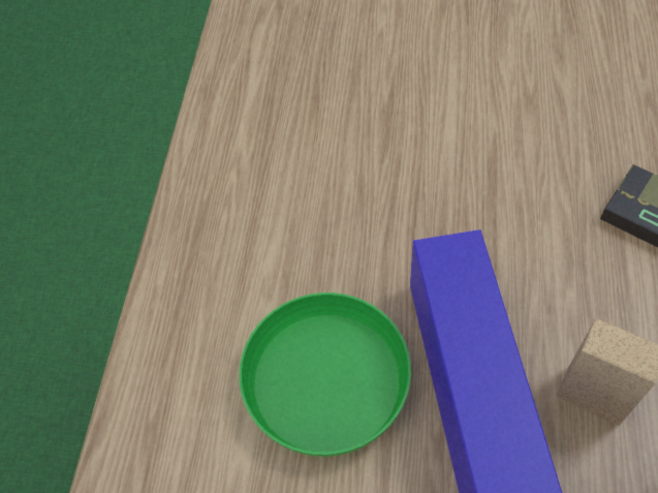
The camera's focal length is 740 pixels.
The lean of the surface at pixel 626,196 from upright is 90 degrees.
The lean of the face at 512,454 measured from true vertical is 90 degrees.
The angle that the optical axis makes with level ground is 58 degrees.
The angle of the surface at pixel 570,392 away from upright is 0 degrees.
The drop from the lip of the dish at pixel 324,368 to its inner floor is 1.7 centimeters.
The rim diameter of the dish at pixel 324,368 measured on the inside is 9.4 centimeters.
